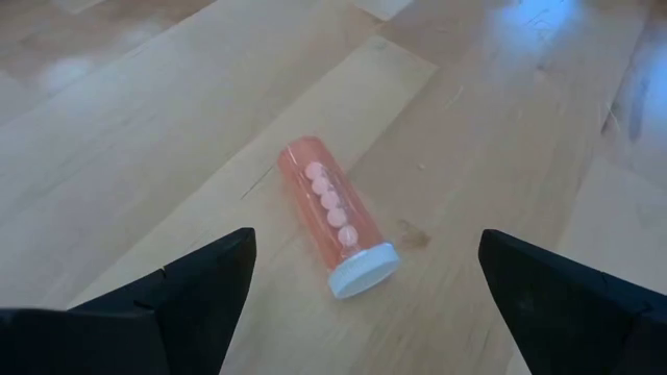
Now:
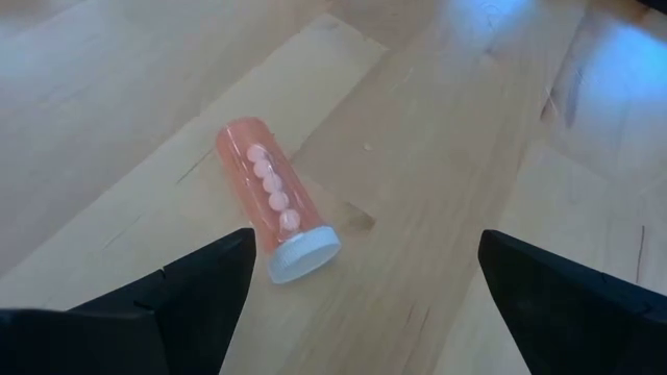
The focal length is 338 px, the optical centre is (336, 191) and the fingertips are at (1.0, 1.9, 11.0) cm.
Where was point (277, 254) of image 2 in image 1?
[340, 269]
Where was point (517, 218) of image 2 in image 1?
[578, 237]
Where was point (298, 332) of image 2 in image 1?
[358, 349]
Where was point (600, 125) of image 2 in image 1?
out of view
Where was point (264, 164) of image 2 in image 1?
[322, 181]
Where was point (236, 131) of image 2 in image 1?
[296, 150]
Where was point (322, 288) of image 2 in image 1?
[381, 304]
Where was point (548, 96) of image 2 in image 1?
[609, 111]
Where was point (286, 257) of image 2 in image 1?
[348, 273]
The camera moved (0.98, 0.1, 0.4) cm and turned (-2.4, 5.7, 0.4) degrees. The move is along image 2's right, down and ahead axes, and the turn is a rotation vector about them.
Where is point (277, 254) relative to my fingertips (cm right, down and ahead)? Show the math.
Same point in image 1: (340, 269)
Lens distortion: small
Corrected for the turn = (340, 269) rotated by (2.4, -5.7, -0.4) degrees = (307, 255)
Parallax in x = 307 - 277 = 30 px
Pixels from centre = 307 - 336 = -29 px
Depth = (focal length · move right - pixels from centre · move ahead) / parallax = (338 · 0.98 - (-29) · 0.4) / 30 = (331.24 - (-11.6)) / 30 = 342.84 / 30 = 11.4 cm
Right of the camera = (x - centre x) · depth / focal length = (277 - 336) · 11.4 / 338 = -2.0 cm
Down from the camera = (y - centre y) · depth / focal length = (254 - 191) · 11.4 / 338 = 2.1 cm
From the fingertips = (right, down, depth) - fingertips = (-2.0, 2.1, 11.4) - (1.0, 1.9, 11.0) = (-3.0, 0.2, 0.4) cm
Would closing now pinch that exact spot? maybe
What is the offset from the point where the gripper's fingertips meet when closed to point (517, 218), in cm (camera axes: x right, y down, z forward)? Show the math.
Same point in image 1: (578, 237)
Lens distortion: small, but the shift is too small to rely on once the turn is undone
Estimated depth ≈ 15.9 cm
Right of the camera = (x - centre x) · depth / focal length = (517 - 336) · 15.9 / 338 = 8.5 cm
Down from the camera = (y - centre y) · depth / focal length = (218 - 191) · 15.9 / 338 = 1.3 cm
From the fingertips = (right, down, depth) - fingertips = (8.5, 1.3, 15.9) - (1.0, 1.9, 11.0) = (7.5, -0.6, 4.9) cm
Would closing now pinch that exact spot? no
